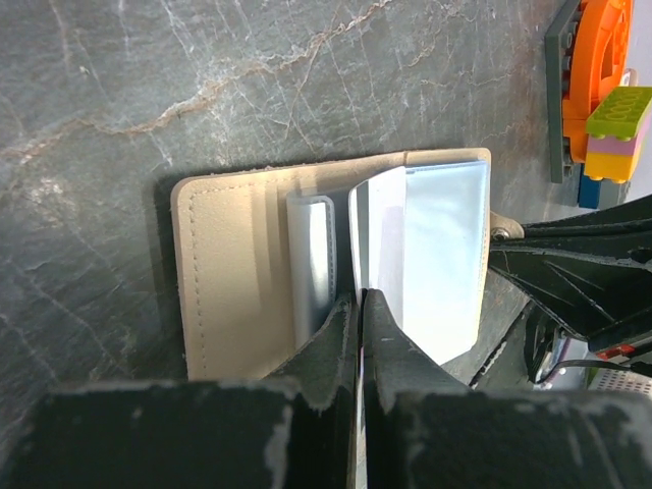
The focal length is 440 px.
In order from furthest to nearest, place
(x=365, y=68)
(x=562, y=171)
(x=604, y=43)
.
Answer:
(x=562, y=171) > (x=604, y=43) > (x=365, y=68)

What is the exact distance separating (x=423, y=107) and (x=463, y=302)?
92mm

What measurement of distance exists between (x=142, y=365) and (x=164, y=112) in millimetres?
58

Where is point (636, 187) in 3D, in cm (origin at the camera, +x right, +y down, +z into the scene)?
(45.9, -8.4, 60.8)

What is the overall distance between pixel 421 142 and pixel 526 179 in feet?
0.52

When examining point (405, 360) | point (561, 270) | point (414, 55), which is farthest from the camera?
point (561, 270)

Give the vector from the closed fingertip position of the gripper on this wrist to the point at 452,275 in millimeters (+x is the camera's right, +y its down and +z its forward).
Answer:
(46, -5, 47)

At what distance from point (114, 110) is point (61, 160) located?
14 mm

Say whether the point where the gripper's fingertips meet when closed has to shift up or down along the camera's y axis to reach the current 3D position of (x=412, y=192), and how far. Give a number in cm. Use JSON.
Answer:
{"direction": "up", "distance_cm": 3.9}

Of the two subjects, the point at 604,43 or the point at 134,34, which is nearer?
the point at 134,34

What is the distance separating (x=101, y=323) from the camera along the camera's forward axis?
0.323 feet

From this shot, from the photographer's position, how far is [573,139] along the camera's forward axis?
31.7cm

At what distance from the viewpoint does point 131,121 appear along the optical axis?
95 mm

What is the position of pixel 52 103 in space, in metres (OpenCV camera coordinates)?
(-0.049, -0.026, 0.084)

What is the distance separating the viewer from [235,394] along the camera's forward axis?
0.03m

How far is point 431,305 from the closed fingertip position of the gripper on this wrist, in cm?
5.5

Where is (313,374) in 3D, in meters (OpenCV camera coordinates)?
(-0.002, 0.024, 0.081)

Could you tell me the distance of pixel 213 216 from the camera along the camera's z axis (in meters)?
0.11

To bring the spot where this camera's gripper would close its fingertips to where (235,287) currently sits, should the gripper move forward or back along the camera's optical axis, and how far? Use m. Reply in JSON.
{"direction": "back", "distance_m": 0.028}

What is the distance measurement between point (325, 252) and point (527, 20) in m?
0.21

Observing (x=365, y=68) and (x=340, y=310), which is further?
(x=365, y=68)

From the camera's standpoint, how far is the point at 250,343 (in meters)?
0.13

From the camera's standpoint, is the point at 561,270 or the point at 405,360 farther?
the point at 561,270

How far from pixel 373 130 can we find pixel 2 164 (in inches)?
4.31

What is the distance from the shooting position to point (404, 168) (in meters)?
0.16

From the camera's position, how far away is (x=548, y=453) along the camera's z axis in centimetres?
2.9

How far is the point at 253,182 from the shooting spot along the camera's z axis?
0.388ft
